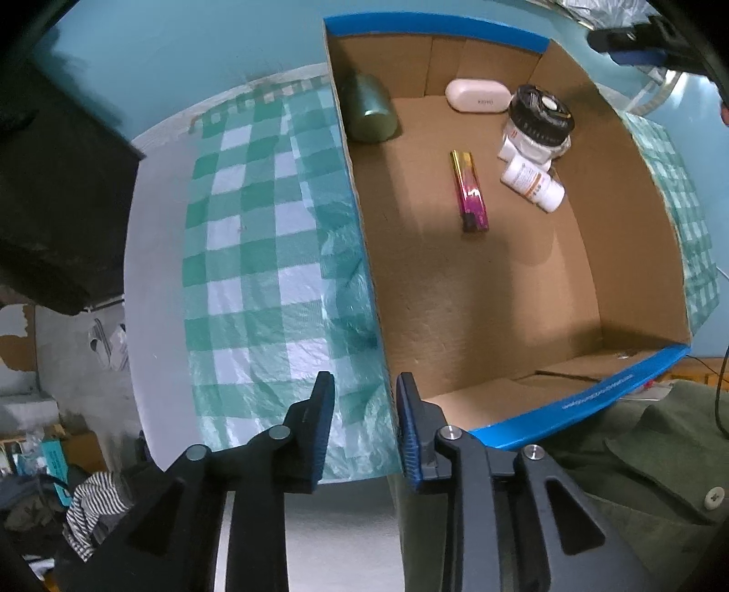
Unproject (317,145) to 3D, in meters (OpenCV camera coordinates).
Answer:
(-0.043, -0.155, 0.234)

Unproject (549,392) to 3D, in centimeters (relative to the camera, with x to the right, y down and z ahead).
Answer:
(11.2, 5.2, 13.4)

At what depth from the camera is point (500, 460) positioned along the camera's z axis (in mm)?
68

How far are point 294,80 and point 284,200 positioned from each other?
17.9cm

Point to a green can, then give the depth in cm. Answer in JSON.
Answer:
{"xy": [369, 109], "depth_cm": 19.0}

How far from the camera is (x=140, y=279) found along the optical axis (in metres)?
0.226

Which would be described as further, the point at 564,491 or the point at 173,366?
the point at 173,366

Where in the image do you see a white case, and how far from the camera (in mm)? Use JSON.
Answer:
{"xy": [479, 94], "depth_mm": 203}

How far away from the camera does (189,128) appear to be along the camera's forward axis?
0.814ft

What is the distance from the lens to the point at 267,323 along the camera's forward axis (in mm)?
216

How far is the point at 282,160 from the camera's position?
9.19 inches

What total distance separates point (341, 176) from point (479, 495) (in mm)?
243

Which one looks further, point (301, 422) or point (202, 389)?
point (202, 389)

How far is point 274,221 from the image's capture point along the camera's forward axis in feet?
0.741

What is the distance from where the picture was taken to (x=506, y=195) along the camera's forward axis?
0.713 ft

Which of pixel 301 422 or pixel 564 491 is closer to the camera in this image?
pixel 564 491

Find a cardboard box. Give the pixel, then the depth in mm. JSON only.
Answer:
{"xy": [592, 255], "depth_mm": 199}

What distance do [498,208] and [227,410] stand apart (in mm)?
295

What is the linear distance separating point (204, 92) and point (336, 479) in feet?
1.541

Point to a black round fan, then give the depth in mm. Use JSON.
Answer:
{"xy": [540, 116], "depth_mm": 149}

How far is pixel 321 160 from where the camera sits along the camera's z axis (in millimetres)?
231
